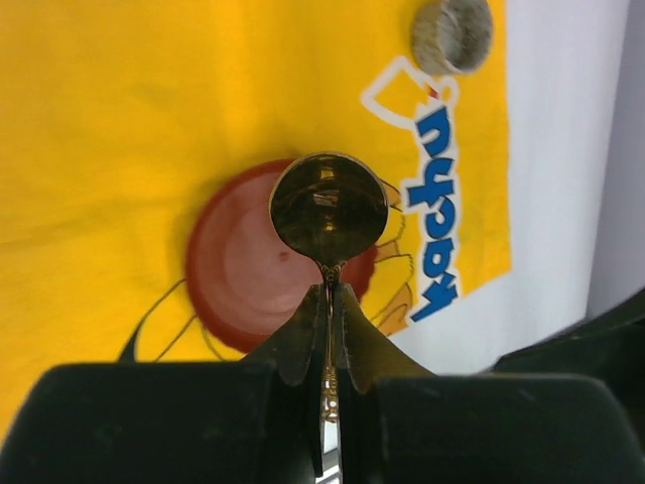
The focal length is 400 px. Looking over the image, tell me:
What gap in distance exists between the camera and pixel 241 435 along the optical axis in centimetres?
3.1

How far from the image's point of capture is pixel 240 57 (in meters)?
0.296

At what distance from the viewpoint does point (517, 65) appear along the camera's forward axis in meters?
0.445

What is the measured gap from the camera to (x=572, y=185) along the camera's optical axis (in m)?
0.559

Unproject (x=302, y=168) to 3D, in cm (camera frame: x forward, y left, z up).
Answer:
(14.4, 0.9, 2.7)

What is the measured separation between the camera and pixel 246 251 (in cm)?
33.2

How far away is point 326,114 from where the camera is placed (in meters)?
0.342

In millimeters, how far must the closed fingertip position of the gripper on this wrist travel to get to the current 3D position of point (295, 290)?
219

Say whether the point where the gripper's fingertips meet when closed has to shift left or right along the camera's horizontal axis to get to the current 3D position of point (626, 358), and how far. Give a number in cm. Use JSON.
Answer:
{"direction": "right", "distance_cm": 16.2}

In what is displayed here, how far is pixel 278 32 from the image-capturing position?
1.002 feet

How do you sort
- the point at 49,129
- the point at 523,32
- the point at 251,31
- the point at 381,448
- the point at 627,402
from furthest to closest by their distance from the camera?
the point at 523,32 → the point at 251,31 → the point at 49,129 → the point at 627,402 → the point at 381,448

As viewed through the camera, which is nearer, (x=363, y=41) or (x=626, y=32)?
(x=363, y=41)

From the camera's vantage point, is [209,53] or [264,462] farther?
[209,53]

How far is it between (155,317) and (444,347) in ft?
1.149

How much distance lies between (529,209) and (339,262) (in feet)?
1.502

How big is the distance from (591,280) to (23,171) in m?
0.796

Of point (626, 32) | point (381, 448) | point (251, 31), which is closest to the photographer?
point (381, 448)

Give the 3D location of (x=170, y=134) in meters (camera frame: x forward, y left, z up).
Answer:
(0.285, 0.114, 0.079)

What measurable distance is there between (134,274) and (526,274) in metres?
0.497

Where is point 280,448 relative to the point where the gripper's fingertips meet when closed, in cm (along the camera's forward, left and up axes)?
(-10.2, 0.7, -0.6)

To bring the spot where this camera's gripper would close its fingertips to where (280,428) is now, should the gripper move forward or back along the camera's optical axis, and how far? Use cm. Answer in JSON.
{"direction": "back", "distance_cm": 10.2}

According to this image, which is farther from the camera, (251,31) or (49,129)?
(251,31)

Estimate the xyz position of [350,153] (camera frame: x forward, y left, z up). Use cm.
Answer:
(36.3, -2.1, 8.2)

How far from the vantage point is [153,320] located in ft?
1.017

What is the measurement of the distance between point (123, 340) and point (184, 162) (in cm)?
14.5

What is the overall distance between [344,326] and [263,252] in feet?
0.811

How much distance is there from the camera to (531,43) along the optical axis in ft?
1.473
